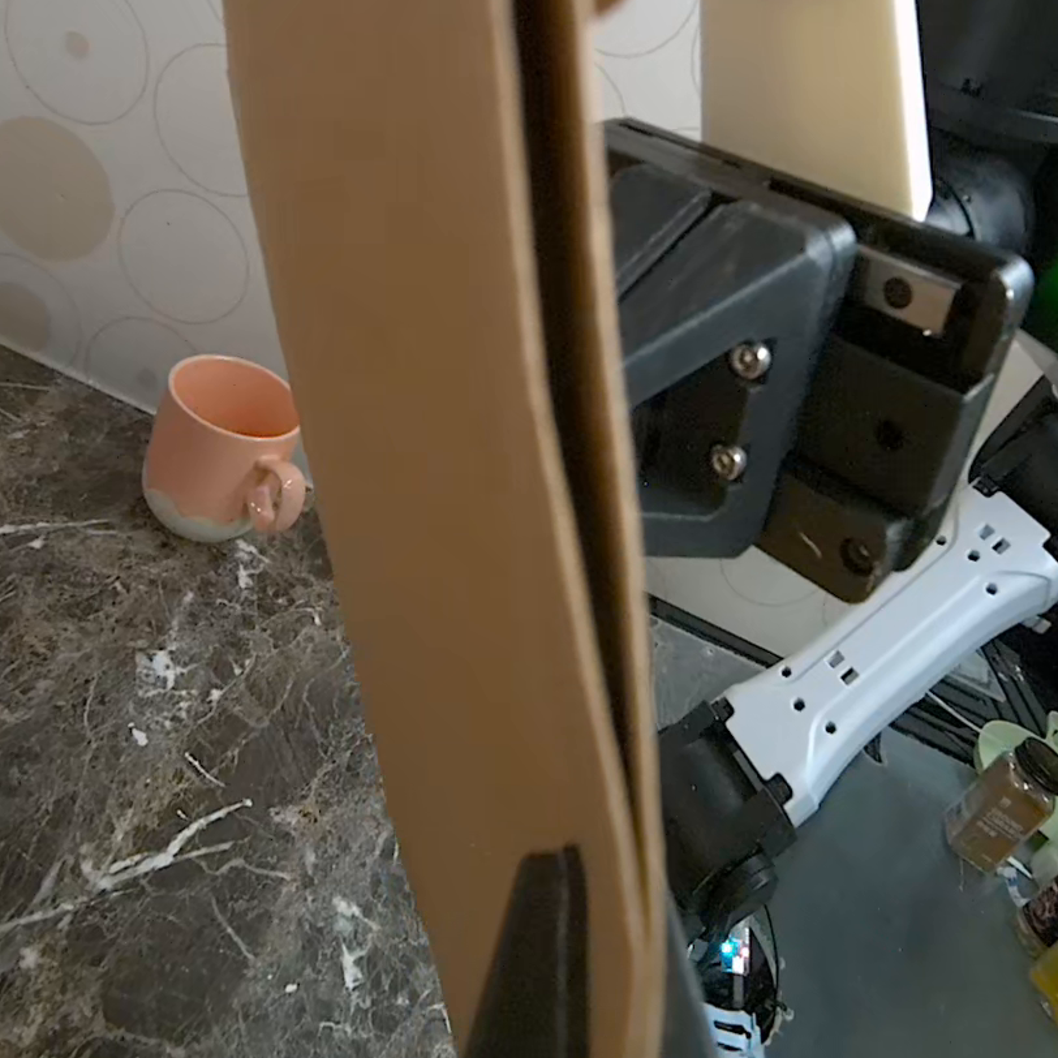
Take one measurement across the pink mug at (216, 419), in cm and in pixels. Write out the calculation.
Actual span ≈ 11.7 cm
Edge pixels: (207, 355), (233, 537)
Span in the image = sqrt((233 - 207)^2 + (537 - 355)^2) = 184 px
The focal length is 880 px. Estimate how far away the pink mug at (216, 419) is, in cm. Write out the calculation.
Depth = focal length * actual span / span in the image = 880 * 11.7 / 184 = 56.0 cm
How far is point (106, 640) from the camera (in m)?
0.508
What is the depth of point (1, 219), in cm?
69.6
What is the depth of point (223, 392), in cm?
60.8
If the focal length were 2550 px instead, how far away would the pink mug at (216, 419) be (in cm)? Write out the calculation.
Depth = focal length * actual span / span in the image = 2550 * 11.7 / 184 = 162.1 cm
